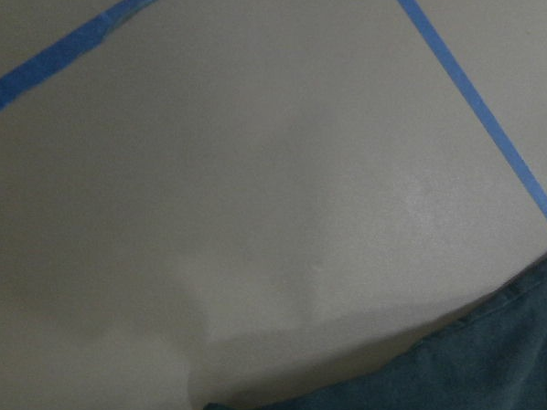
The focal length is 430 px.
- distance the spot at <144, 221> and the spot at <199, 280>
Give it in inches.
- 1.4 in
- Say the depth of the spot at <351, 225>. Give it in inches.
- 8.4 in
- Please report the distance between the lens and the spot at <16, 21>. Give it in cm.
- 16.9 cm
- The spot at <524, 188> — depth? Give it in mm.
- 253 mm
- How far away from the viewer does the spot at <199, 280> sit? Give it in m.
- 0.187 m
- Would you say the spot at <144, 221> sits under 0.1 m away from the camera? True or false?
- false
